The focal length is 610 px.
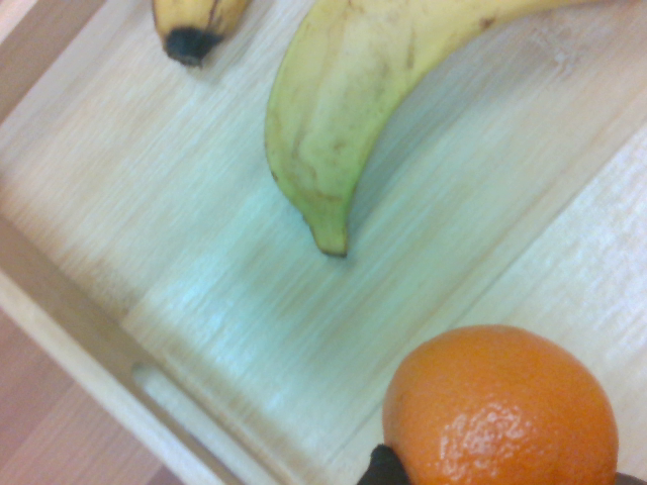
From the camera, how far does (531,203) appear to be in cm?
19.2

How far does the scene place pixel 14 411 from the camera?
8.34 inches

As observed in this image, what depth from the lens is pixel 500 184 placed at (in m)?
0.193

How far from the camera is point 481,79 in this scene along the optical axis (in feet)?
0.629

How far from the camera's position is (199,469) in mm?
176

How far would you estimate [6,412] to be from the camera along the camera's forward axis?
8.35 inches

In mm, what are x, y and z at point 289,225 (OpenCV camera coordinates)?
(-11, -6, 200)

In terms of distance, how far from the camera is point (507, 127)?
0.192 m

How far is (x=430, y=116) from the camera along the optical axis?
0.193 meters

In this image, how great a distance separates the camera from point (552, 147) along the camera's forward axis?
0.191 m
